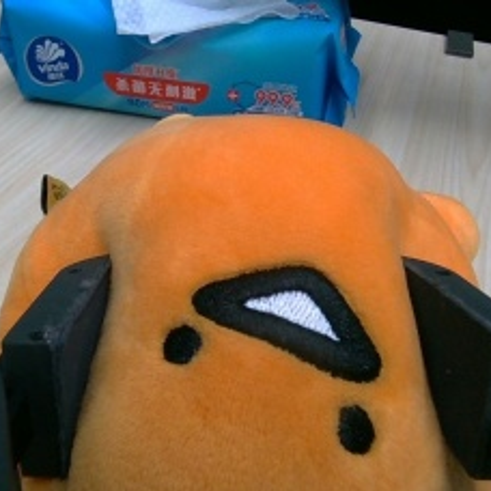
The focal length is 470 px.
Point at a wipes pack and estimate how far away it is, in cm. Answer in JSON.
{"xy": [270, 65], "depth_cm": 24.7}
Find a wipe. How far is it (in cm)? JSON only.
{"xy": [158, 24], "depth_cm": 23.2}
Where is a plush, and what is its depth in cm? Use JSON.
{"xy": [259, 414], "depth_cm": 7.2}
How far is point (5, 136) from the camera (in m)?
0.271
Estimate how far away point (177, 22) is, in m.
0.233
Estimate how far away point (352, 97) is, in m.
0.265
